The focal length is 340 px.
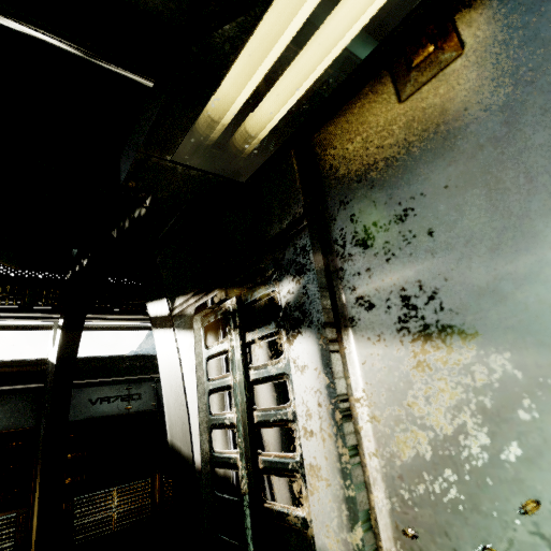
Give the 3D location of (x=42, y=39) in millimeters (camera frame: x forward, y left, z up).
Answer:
(1059, 692, 704)

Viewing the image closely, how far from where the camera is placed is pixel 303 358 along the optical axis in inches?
34.0

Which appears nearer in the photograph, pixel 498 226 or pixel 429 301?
pixel 498 226

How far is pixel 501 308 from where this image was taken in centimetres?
54

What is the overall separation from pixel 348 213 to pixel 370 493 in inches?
24.3

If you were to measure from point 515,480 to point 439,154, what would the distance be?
1.85ft

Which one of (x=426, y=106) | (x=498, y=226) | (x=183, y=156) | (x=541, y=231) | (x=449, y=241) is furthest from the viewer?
(x=183, y=156)

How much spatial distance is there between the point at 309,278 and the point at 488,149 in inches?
18.2

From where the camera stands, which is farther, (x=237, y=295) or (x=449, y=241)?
(x=237, y=295)

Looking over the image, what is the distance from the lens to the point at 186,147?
992 millimetres

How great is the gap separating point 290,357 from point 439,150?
1.93 ft

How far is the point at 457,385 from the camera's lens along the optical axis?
1.92 ft

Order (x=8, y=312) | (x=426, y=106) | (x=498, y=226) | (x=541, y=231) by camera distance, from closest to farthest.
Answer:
(x=541, y=231), (x=498, y=226), (x=426, y=106), (x=8, y=312)

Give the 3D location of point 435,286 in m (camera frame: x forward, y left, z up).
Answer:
(0.63, -0.30, -0.02)

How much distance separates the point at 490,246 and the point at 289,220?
1.72ft

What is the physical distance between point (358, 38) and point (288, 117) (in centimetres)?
26

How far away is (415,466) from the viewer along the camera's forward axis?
2.07 ft

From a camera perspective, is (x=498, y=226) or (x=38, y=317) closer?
(x=498, y=226)

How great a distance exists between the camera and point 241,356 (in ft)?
3.79

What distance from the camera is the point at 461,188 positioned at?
24.1 inches

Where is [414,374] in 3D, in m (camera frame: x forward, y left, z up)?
(0.65, -0.27, -0.19)

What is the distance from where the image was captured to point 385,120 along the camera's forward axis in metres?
0.77

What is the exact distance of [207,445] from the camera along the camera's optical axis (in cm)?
128
